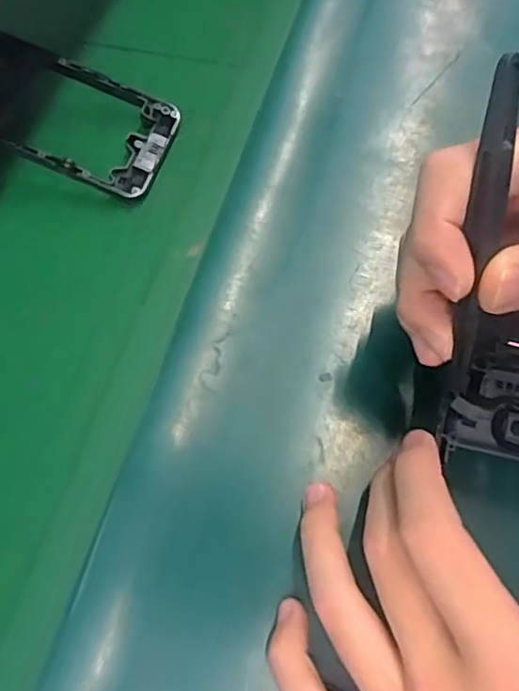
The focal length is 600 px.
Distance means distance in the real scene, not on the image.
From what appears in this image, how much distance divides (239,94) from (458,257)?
0.221 metres

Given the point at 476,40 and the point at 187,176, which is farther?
the point at 476,40

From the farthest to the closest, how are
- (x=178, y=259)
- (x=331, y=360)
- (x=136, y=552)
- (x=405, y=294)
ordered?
1. (x=178, y=259)
2. (x=331, y=360)
3. (x=136, y=552)
4. (x=405, y=294)

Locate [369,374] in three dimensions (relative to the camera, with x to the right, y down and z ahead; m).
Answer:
(0.050, 0.012, 0.287)

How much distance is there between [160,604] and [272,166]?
226mm

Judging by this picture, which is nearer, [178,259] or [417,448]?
[417,448]

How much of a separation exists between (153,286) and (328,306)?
92 mm

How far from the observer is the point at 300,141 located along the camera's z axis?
1.109 ft

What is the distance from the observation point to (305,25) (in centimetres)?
37.9

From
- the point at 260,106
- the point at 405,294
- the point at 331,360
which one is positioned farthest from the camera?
the point at 260,106

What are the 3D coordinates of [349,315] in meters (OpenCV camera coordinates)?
(0.042, -0.016, 0.294)

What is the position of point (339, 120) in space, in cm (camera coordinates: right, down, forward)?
(4.6, -13.2, 34.3)

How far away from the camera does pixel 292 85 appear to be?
0.356 m

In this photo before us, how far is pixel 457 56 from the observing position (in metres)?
0.363

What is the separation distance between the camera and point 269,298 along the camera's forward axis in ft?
0.974

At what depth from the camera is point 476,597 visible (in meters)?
0.193

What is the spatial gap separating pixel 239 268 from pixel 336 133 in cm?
10.5

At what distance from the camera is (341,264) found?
0.305 m

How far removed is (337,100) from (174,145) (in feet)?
0.327

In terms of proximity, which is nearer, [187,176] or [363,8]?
[187,176]

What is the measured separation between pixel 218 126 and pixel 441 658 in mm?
284

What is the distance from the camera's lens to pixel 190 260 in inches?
12.40

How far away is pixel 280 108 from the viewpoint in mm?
350
